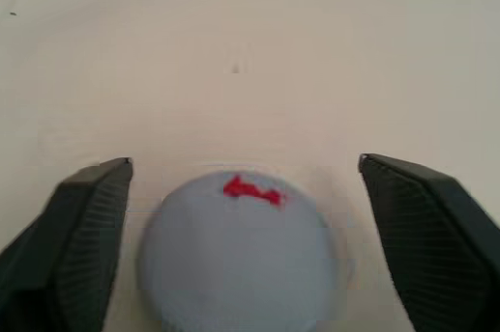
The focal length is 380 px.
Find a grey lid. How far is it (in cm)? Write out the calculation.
Position in the image: (239, 266)
Edges: (137, 278), (337, 258)
Size in the image = √((337 - 137)² + (278 - 258)²) = 201 px
Actual size ≈ 4.8 cm
Depth = focal length × actual size / size in the image = 380 × 4.8 / 201 = 9.1 cm
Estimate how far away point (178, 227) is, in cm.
9.3
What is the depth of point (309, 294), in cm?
8.3
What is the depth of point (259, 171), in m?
0.12
